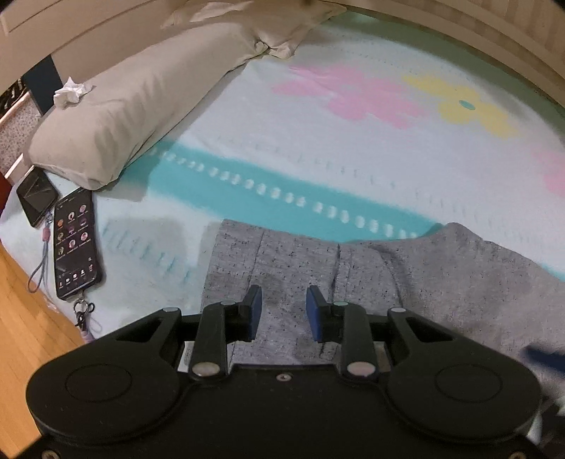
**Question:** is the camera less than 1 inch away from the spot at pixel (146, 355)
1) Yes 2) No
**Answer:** 2

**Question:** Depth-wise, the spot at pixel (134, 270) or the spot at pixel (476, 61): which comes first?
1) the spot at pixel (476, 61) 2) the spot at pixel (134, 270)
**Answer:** 2

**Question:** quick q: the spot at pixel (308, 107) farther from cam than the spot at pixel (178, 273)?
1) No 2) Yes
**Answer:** 2

